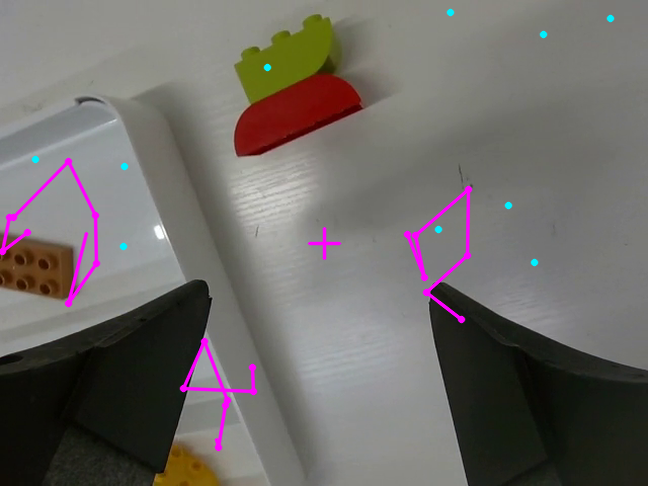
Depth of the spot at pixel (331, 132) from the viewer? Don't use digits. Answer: twenty-one centimetres
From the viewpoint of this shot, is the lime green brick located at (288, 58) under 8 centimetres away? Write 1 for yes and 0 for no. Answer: 0
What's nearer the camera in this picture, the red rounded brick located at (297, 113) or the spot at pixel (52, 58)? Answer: the red rounded brick located at (297, 113)
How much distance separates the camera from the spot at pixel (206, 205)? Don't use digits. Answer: twenty-two centimetres
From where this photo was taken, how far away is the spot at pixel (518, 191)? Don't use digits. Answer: twenty centimetres
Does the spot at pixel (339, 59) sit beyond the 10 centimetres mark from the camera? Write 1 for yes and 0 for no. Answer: 1
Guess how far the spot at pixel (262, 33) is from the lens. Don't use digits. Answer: twenty centimetres
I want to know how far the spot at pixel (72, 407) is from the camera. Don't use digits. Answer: seven centimetres
